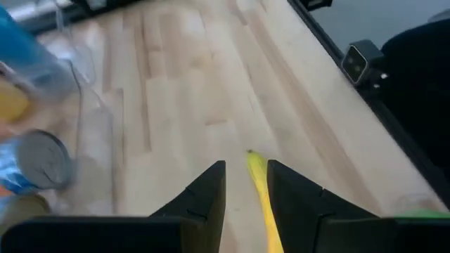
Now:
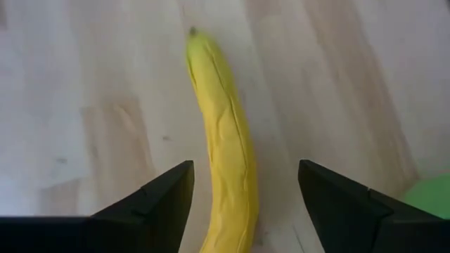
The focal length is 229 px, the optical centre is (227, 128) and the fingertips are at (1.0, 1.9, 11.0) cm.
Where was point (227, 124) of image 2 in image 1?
[268, 193]
